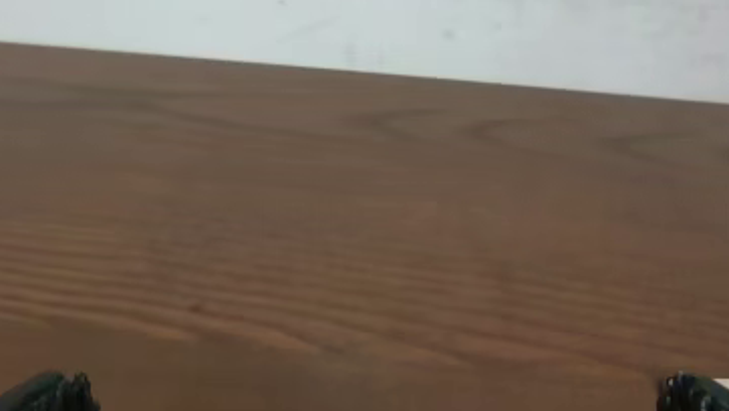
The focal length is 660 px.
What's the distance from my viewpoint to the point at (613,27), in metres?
I'd estimate 0.562 metres.

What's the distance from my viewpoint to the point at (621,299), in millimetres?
I'd say 365 millimetres.

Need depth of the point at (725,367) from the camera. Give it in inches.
Estimated at 12.8 inches.

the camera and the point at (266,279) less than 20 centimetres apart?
No.

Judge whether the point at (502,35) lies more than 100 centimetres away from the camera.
No.

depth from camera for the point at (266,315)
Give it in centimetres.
The point at (266,315) sits about 33.8 centimetres away.

